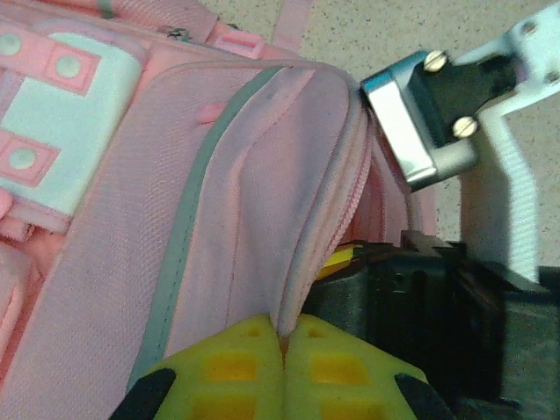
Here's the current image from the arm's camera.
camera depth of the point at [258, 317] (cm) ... 8.8
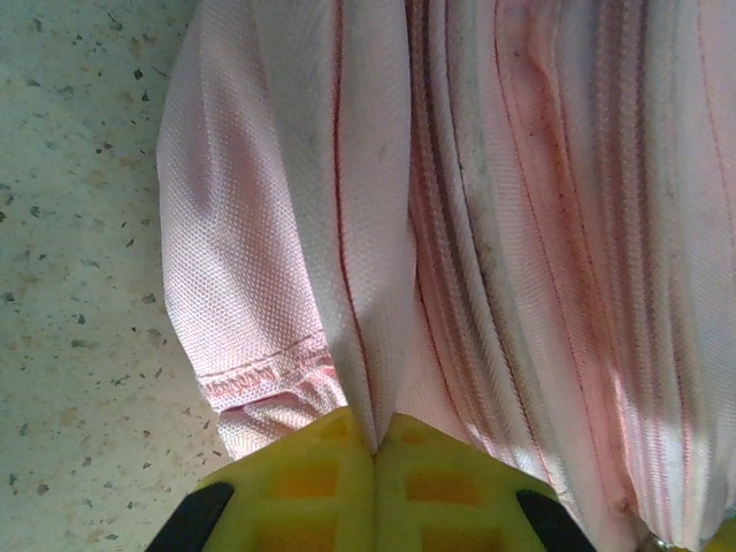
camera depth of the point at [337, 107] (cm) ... 7.7
